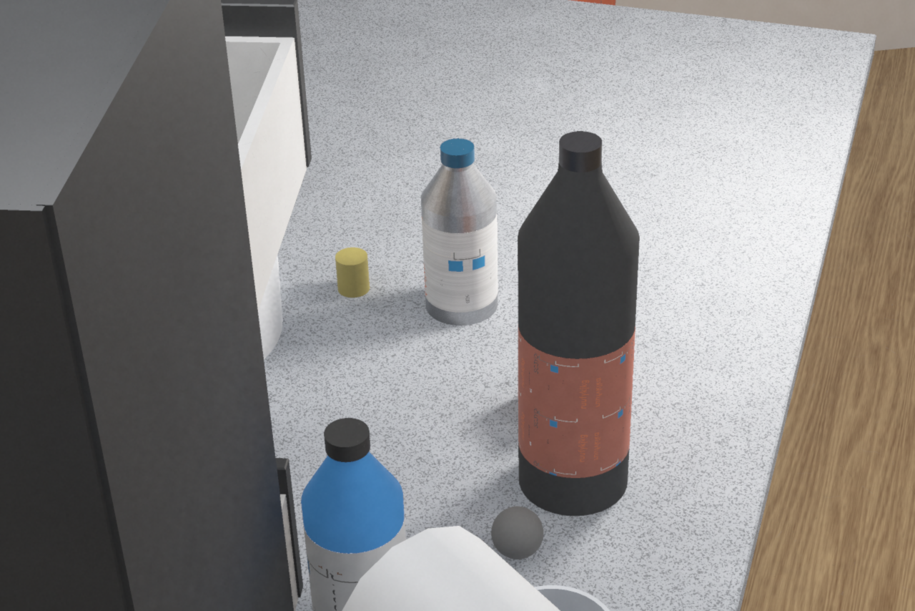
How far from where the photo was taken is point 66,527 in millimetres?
693

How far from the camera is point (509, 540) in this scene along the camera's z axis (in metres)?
1.19

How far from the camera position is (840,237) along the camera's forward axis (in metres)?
3.11

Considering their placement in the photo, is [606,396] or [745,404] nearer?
[606,396]

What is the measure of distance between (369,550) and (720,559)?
29.6 centimetres

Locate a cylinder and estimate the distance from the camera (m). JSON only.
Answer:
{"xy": [352, 272], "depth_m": 1.487}

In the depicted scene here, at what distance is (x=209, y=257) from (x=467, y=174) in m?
0.58

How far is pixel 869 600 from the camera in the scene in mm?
2332

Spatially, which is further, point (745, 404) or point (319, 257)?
point (319, 257)

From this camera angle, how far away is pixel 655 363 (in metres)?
1.41

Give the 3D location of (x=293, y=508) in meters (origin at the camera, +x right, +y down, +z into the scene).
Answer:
(-0.117, 0.144, 1.140)

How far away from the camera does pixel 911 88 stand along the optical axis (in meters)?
3.60

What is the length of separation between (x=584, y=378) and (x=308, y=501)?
0.762ft

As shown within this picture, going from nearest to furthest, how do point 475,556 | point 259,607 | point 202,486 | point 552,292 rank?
point 475,556
point 202,486
point 259,607
point 552,292

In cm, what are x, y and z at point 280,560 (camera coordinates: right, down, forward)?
(-11.6, 16.8, 105.2)

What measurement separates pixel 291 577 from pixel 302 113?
0.33 meters

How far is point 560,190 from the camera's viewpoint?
1.12 meters

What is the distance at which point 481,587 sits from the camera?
0.62m
